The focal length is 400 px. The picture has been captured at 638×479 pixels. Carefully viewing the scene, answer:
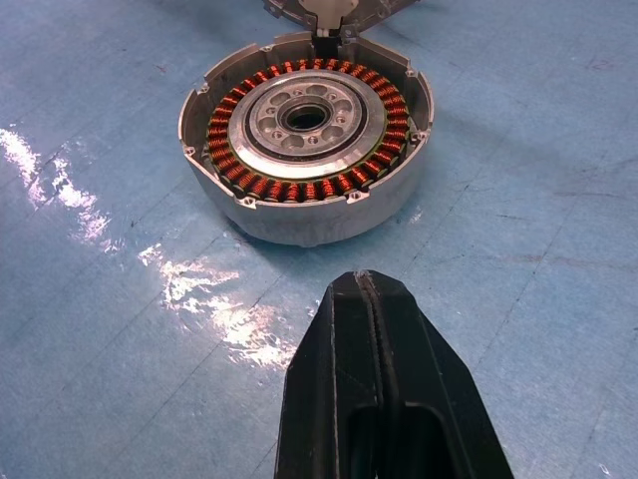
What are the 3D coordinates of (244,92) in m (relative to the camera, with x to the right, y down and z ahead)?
(-0.030, -0.065, 0.173)

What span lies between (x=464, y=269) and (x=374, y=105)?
7.4 centimetres

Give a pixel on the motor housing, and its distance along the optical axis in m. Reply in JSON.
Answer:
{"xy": [304, 146], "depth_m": 0.150}

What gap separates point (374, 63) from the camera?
17.3 cm

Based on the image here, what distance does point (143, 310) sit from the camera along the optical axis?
15.4cm

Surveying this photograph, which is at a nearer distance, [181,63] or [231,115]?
[231,115]

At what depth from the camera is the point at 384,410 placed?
0.061 meters

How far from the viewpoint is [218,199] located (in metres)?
0.147

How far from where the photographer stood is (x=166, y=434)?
13.1 cm

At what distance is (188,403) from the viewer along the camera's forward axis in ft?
0.445

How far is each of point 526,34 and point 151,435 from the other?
261 millimetres

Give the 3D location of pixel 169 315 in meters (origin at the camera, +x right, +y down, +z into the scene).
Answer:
(-0.055, 0.029, 0.152)

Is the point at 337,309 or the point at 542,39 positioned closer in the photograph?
the point at 337,309

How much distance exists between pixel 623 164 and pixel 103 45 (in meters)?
0.293

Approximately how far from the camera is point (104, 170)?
0.637ft

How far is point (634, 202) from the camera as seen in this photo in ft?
0.516

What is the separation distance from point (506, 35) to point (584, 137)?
79 mm

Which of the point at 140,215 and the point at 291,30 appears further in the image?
the point at 291,30
